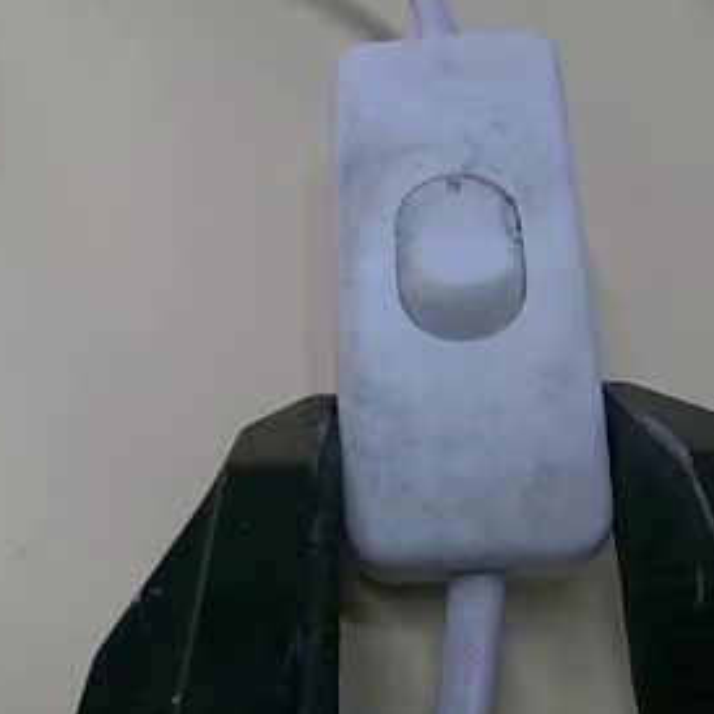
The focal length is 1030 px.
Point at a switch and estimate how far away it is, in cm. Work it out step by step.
Pixel: (459, 334)
Opposite edges: (461, 175), (461, 340)
Size in the image = 340 - 175 = 165 px
Actual size ≈ 1.6 cm
Depth = focal length · actual size / size in the image = 1030 · 1.6 / 165 = 10.0 cm
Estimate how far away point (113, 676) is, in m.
0.067
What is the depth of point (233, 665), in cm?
6.6
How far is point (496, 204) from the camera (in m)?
0.095
